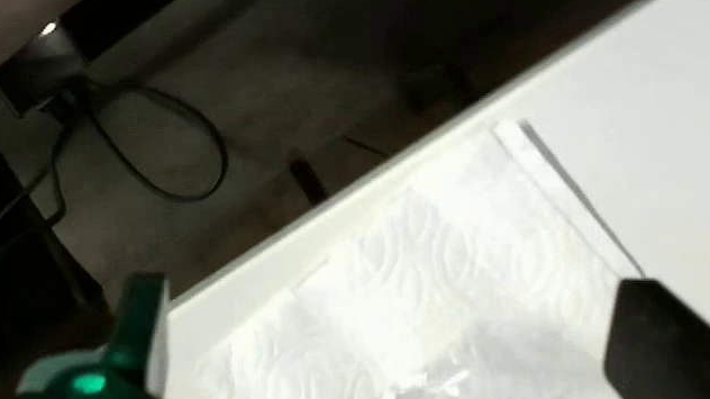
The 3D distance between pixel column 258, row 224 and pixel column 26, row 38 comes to 0.50 meters.
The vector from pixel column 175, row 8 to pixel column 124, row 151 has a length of 0.25 meters.
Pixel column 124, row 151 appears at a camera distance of 1.34 meters.
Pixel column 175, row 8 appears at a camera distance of 1.31 meters.
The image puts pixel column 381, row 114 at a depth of 1.36 meters.
